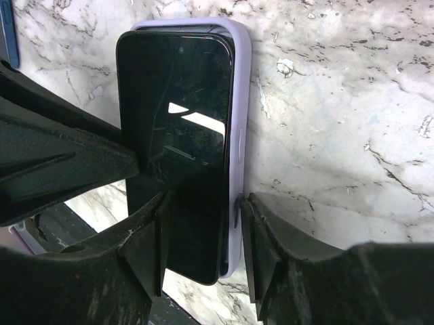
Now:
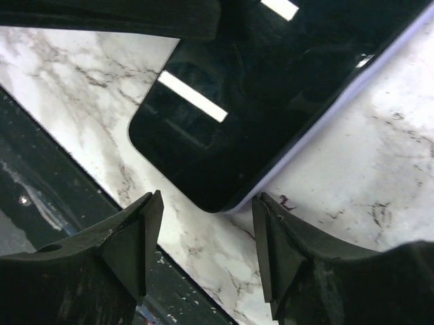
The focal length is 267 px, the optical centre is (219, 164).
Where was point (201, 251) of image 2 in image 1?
[192, 296]
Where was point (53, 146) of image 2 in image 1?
[83, 224]
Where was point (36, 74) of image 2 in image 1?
hidden
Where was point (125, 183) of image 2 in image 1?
hidden
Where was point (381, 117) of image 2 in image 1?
[266, 183]
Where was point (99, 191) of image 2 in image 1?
hidden
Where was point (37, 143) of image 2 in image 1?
[74, 222]
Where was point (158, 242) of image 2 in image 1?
[164, 290]
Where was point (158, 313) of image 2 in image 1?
out of view
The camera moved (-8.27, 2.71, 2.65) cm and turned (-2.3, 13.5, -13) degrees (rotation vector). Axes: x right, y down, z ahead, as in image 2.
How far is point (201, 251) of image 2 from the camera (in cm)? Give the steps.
Match in image 1: (192, 296)
Lens distortion: small
Corrected for the turn = (192, 296) rotated by (2.3, -13.5, 13) degrees = (97, 274)
Parallax in x = 97 − 201 = -104 px
Pixels from centre = 97 − 219 = -122 px
Depth = (focal length × move right − pixels from centre × move ahead) ÷ parallax = (267 × (-8.27) − (-122) × 2.65) ÷ (-104) = (-2208.09 − (-323.3)) ÷ (-104) = -1884.79 ÷ (-104) = 18.1 cm
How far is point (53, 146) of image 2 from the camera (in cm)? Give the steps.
Match in image 1: (83, 224)
Lens distortion: small
Corrected for the turn = (83, 224) rotated by (2.3, -13.5, 13) degrees = (-19, 177)
Parallax in x = -19 − 53 = -72 px
Pixels from centre = -19 − 219 = -238 px
Depth = (focal length × move right − pixels from centre × move ahead) ÷ parallax = (267 × (-8.27) − (-238) × 2.65) ÷ (-72) = (-2208.09 − (-630.7)) ÷ (-72) = -1577.39 ÷ (-72) = 21.9 cm
